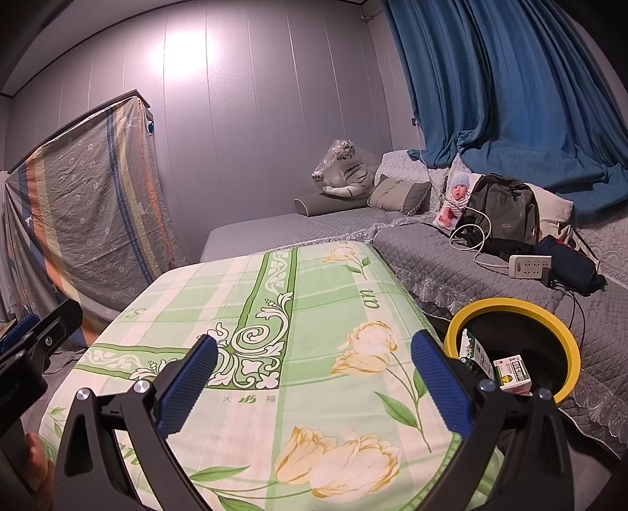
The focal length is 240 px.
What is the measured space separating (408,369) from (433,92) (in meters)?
2.047

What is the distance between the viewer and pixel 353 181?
1.966m

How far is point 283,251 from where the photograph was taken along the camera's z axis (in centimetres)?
71.9

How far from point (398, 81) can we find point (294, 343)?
8.420 feet

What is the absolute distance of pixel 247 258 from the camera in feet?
2.378

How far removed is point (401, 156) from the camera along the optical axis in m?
1.818

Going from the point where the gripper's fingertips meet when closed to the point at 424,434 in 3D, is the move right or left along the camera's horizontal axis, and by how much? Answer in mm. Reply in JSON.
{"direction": "right", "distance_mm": 104}

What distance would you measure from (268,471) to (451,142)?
193.4 cm

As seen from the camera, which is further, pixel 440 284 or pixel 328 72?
pixel 328 72

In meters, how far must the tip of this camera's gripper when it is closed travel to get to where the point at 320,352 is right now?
0.202

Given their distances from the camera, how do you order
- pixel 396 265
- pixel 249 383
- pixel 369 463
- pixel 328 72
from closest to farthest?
pixel 369 463
pixel 249 383
pixel 396 265
pixel 328 72

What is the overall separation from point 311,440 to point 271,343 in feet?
0.593

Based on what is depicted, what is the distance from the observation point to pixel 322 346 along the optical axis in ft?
1.069

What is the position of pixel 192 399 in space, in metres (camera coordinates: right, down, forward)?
(-0.049, 0.053, 0.078)

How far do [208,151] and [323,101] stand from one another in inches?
44.73

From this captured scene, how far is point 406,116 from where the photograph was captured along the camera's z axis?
6.195 ft

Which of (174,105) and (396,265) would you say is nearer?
(396,265)

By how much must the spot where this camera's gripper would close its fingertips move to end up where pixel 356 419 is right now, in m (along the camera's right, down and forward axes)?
(0.041, 0.115, 0.076)

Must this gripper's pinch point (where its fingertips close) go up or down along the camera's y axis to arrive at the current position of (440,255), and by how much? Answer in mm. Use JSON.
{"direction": "up", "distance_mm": 87}

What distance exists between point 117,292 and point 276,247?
1.194 meters

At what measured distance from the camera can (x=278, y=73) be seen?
5.348ft

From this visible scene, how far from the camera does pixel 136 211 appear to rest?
3.885ft

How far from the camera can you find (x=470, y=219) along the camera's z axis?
966 mm

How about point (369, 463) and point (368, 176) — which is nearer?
point (369, 463)

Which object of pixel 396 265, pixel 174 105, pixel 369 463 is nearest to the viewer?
pixel 369 463

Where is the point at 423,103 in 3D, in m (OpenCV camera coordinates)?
(0.895, -1.342, 1.491)

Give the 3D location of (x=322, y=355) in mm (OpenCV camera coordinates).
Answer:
(11, 117, 309)
